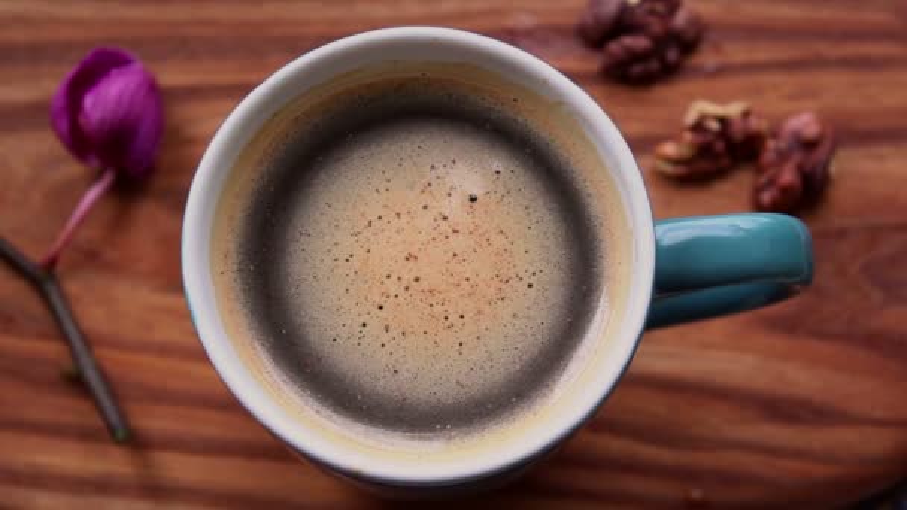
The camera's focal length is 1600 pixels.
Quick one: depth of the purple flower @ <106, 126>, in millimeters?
Roughly 345 mm.
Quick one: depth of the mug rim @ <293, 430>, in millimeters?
Roughly 286 mm.
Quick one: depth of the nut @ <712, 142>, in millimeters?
Roughly 349 mm.
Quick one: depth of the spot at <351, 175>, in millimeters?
Roughly 313 mm.
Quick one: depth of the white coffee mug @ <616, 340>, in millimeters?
Roughly 296 mm.
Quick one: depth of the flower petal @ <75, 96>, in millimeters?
Roughly 350 mm.
